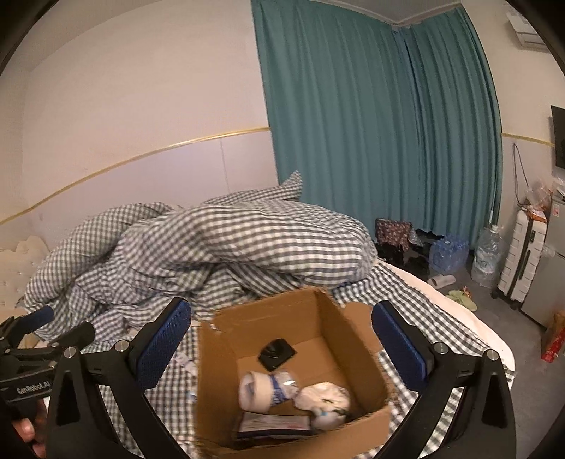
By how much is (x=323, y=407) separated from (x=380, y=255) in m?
1.667

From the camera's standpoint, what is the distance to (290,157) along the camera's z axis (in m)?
1.469

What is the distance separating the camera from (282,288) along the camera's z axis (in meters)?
0.486

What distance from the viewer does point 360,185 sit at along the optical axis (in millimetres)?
1758

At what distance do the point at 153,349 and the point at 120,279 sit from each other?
63.5 centimetres

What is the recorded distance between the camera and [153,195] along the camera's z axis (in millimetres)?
1208

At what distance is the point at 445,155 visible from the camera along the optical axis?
1.600 m

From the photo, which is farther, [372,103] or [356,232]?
[372,103]

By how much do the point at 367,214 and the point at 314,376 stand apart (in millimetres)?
1743

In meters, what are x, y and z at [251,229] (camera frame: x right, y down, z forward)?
(-0.065, -0.016, 0.460)

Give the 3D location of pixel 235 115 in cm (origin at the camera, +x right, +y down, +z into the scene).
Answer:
(-30.1, -77.3, 121.2)

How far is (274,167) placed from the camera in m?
1.406

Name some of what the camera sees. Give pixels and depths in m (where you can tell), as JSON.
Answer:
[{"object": "crumpled white wad", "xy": [327, 395], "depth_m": 0.298}, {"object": "teal curtain", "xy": [371, 124], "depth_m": 1.583}, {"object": "white-capped bottle", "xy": [268, 385], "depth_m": 0.307}, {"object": "white suitcase", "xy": [523, 261]}, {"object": "flat printed packet", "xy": [272, 424], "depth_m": 0.226}, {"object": "water jug", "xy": [489, 254]}]

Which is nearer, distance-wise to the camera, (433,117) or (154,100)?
(154,100)

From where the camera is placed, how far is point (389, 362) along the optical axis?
0.353 meters

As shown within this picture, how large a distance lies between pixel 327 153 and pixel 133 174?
137.8 cm

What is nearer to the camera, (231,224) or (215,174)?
(231,224)

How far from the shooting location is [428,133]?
165.6 centimetres
